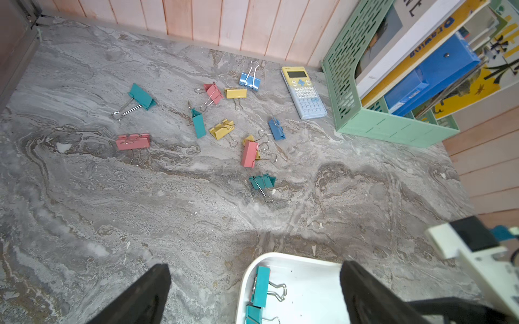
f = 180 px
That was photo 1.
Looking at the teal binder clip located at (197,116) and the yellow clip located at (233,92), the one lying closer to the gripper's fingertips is the teal binder clip.
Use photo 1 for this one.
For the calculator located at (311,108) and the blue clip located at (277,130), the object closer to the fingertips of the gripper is the blue clip.
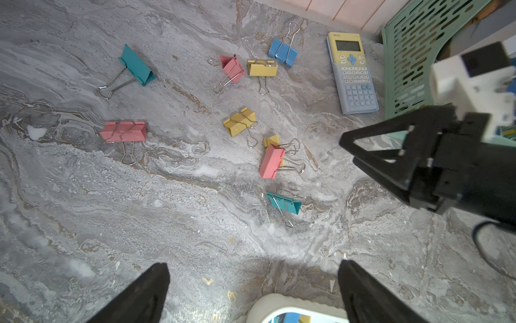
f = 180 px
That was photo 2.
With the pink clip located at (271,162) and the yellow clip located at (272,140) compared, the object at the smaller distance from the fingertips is the pink clip.
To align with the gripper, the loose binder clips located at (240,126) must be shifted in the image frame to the right.
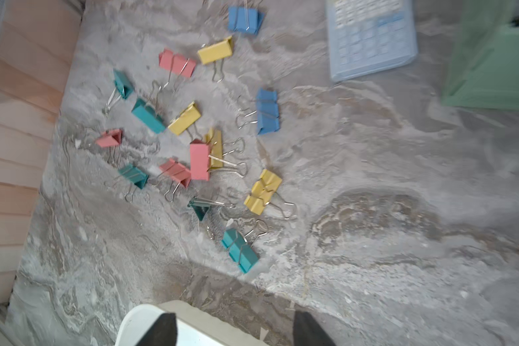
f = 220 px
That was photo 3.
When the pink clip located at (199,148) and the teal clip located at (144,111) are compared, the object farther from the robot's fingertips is the teal clip.
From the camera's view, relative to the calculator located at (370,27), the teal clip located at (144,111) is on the left.
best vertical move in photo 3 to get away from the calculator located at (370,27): down
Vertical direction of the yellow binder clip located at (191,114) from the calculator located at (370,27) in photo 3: down
